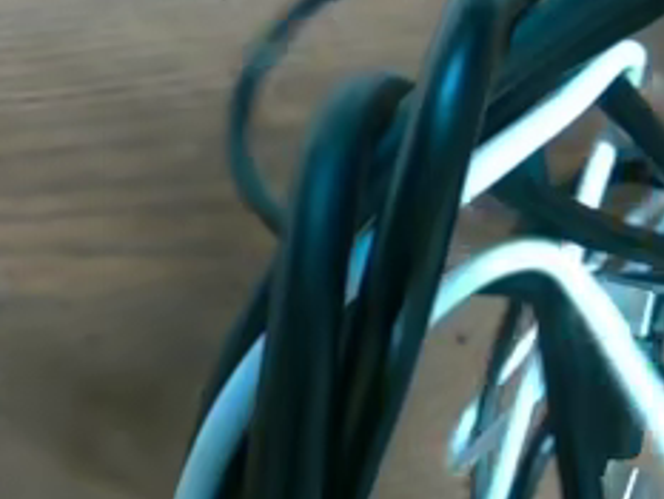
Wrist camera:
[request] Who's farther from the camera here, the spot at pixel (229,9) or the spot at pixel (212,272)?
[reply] spot at pixel (229,9)
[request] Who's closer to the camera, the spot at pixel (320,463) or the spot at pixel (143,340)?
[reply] spot at pixel (320,463)
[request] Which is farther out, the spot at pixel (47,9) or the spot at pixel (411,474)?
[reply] spot at pixel (47,9)
